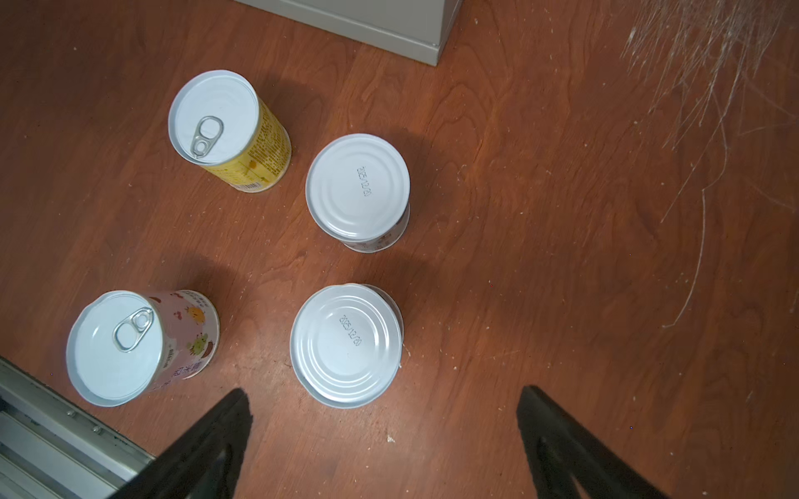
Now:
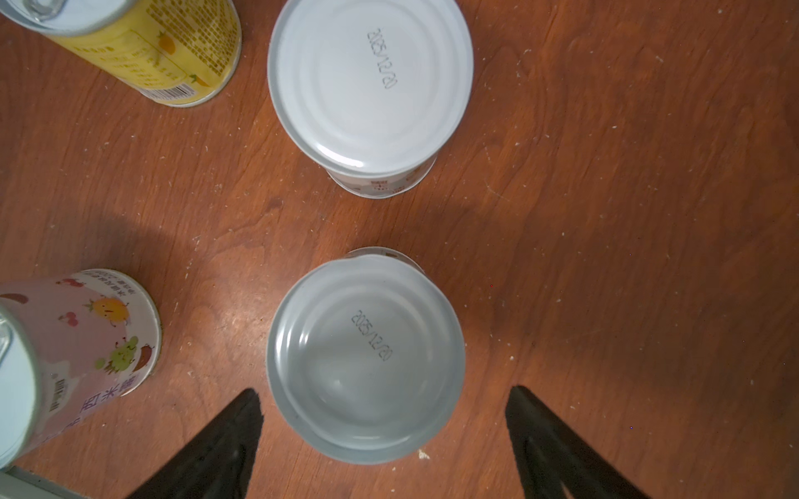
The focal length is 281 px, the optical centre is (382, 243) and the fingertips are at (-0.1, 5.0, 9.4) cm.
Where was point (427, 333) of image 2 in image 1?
[381, 330]
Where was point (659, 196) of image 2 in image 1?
[554, 259]
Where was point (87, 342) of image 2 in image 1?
[184, 330]
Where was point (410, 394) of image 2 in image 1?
[369, 366]
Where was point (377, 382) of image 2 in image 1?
[351, 358]
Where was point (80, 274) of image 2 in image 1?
[179, 291]
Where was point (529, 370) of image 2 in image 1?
[467, 378]
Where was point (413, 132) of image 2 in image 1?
[379, 218]
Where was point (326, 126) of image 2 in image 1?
[333, 214]
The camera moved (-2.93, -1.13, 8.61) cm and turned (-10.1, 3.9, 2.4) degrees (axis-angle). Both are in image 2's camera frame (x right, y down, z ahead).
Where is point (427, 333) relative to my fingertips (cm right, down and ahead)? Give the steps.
In image 1: (381, 330)
Lens distortion: small
With the camera's turn undone = (381, 330) rotated by (10.1, -3.9, -2.4) degrees = (365, 278)
Shift in x = 365 - 427 = -62 px
Pixels from centre = 365 - 382 = -17 px
Depth = (focal length * move right - pixels from centre * move ahead) / shift = (281 * (-2.93) - (-17) * 8.61) / (-62) = (-823.33 - (-146.37)) / (-62) = -676.96 / (-62) = 10.9 cm
Right of the camera ~ 1.7 cm
Down from the camera ~ 3.3 cm
From the fingertips = (right, down, depth) - fingertips = (1.7, 3.3, 10.9) - (-0.1, 5.0, 9.4) = (1.8, -1.7, 1.5) cm
Is that point where the fingertips would close? no
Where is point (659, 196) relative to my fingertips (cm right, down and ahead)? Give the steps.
In image 1: (554, 259)
Lens distortion: small
With the camera's turn undone = (554, 259) rotated by (10.1, -3.9, -2.4) degrees = (529, 203)
Shift in x = 529 - 659 = -130 px
Pixels from centre = 529 - 382 = 147 px
Depth = (focal length * move right - pixels from centre * move ahead) / shift = (281 * (-2.93) - 147 * 8.61) / (-130) = (-823.33 - 1265.67) / (-130) = -2089 / (-130) = 16.1 cm
Right of the camera ~ 15.9 cm
Down from the camera ~ -2.5 cm
From the fingertips = (right, down, depth) - fingertips = (15.9, -2.5, 16.1) - (-0.1, 5.0, 9.4) = (16.0, -7.5, 6.7) cm
Is that point where the fingertips would close? no
